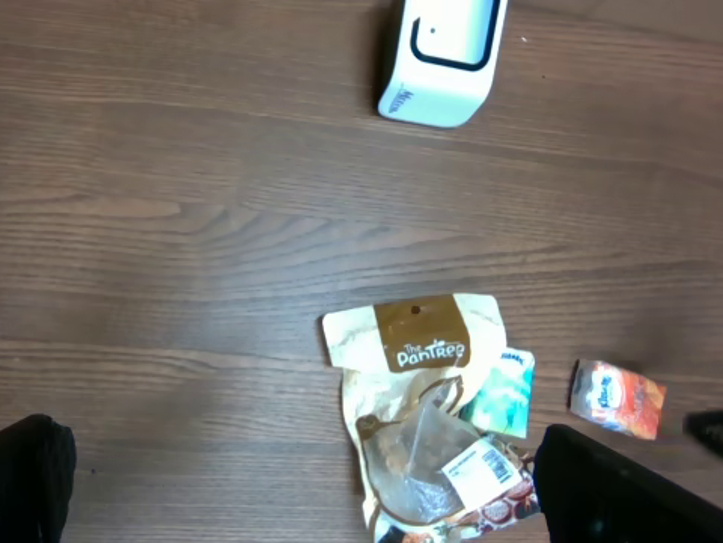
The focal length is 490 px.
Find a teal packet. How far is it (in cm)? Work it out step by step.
Position in the image: (496, 412)
Opposite edges: (491, 430), (507, 349)
Span in pixels = √((507 − 491)² + (430 − 349)²) = 83 px
Real span ≈ 7.2 cm
Depth = focal length × real span / span in pixels = 490 × 7.2 / 83 = 42.5 cm
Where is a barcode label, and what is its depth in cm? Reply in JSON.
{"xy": [482, 474], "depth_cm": 36.8}
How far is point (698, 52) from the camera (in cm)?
55.1
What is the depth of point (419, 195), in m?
0.462
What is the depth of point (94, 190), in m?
0.409
